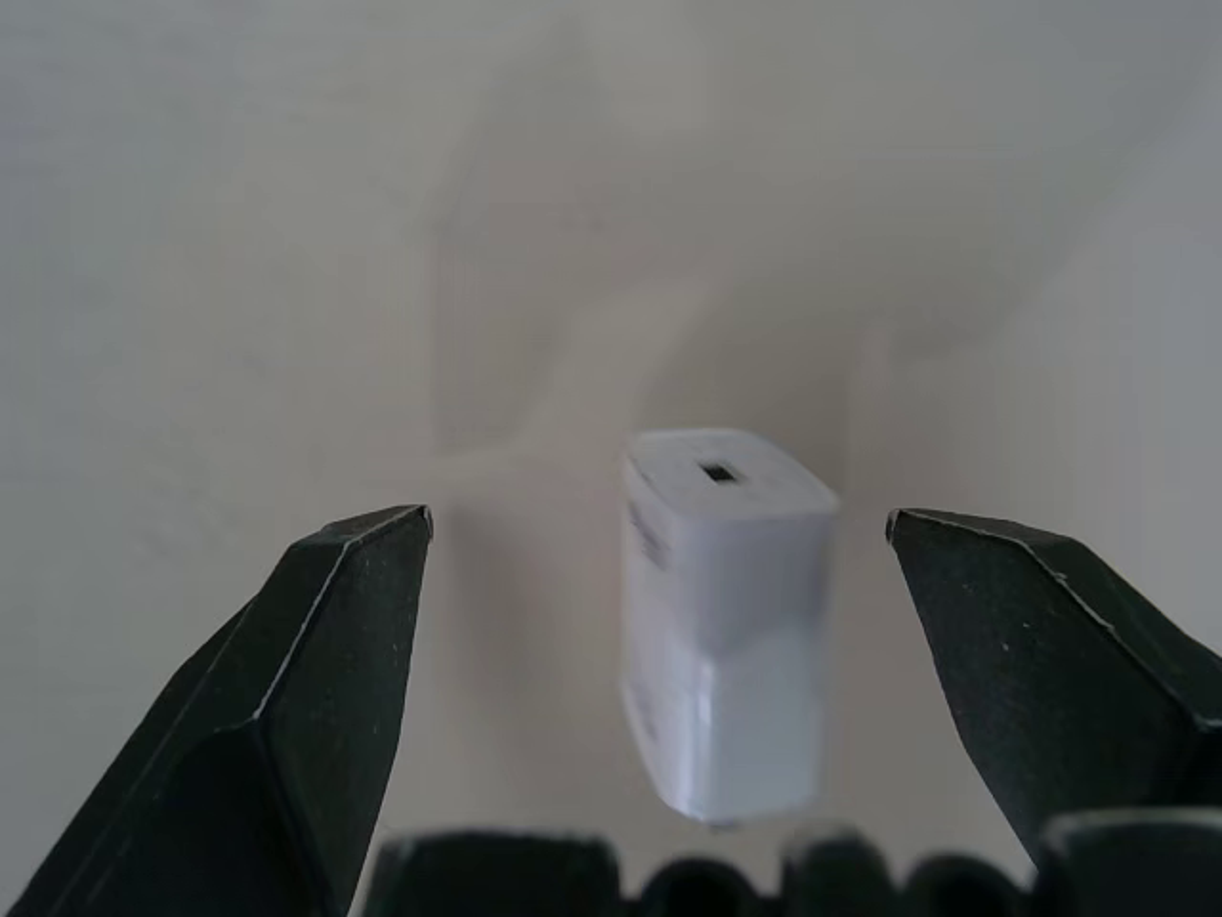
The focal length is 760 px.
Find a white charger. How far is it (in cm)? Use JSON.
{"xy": [728, 520], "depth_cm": 9.1}
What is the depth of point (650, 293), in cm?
11.9
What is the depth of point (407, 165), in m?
0.108
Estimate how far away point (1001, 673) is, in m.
0.079
